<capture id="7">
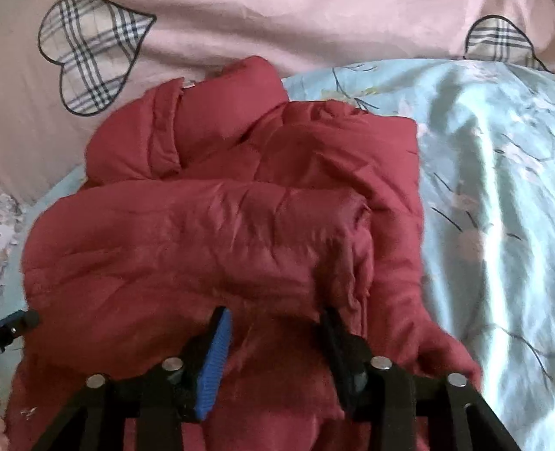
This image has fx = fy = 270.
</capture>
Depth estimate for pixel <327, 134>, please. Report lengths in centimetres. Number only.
15.7
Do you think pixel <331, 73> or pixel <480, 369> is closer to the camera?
pixel <480, 369>
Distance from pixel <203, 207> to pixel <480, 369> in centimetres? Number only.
17.2
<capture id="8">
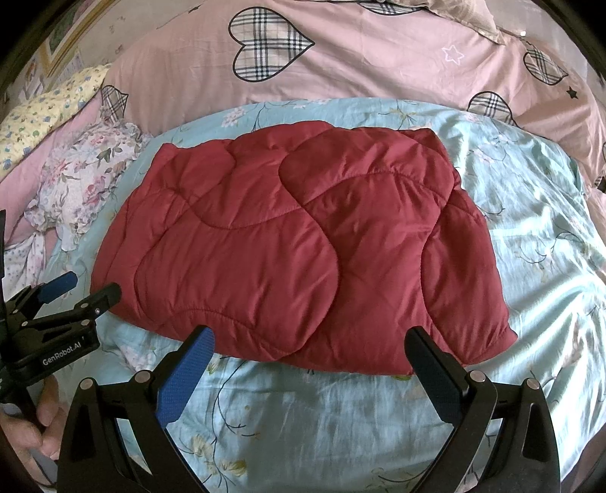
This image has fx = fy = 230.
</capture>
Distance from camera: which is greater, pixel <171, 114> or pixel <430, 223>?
pixel <171, 114>
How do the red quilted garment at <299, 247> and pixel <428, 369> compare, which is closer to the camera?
pixel <428, 369>
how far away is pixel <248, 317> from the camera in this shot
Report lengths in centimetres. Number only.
16.1
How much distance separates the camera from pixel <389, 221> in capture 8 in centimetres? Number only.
17.7
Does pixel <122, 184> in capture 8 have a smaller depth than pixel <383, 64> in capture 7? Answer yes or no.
No.
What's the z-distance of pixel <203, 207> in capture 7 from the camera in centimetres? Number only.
13.5
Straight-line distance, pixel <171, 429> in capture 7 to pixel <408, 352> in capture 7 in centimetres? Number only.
10.7
